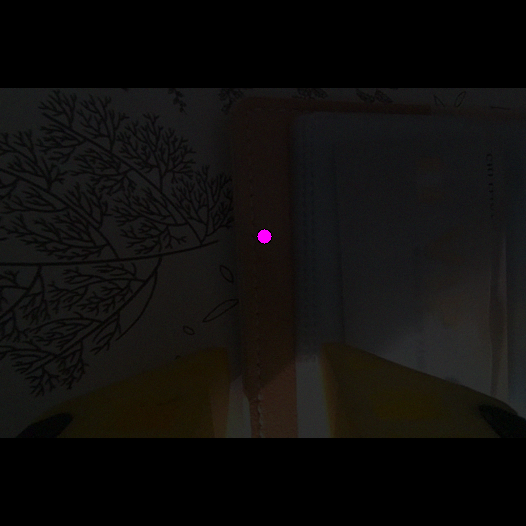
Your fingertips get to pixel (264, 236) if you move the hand 0 cm to the left, 3 cm up and 1 cm forward.
